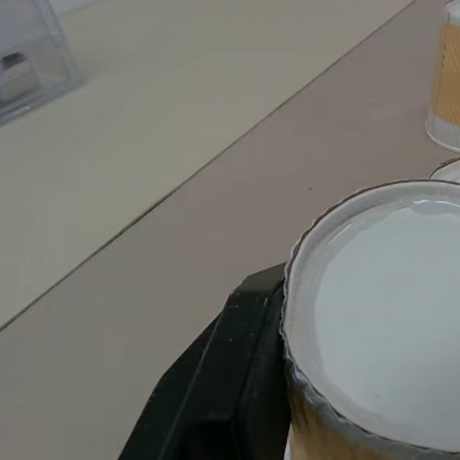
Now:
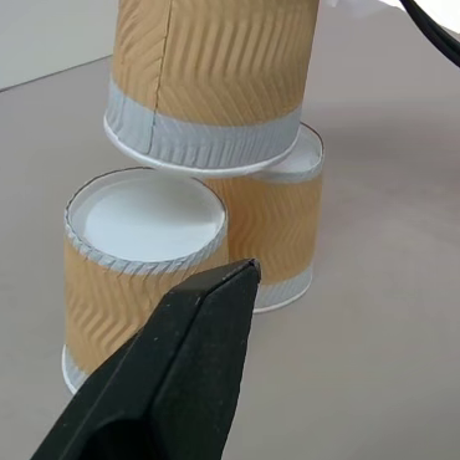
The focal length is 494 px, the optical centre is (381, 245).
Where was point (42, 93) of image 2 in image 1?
[202, 183]
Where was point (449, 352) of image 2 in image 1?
out of view
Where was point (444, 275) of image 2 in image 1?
out of view
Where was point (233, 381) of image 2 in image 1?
on the gripper
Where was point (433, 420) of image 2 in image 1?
out of view
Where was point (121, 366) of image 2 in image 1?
on the gripper
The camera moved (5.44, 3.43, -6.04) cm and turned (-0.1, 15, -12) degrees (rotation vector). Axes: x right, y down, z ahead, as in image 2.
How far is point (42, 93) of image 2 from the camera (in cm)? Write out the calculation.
In image 1: (202, 183)
Lens distortion: too large to triangulate
Estimated depth ≈ 35.0 cm
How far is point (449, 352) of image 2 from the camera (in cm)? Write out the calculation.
In image 1: out of view, so can't triangulate
Estimated depth ≈ 28.9 cm
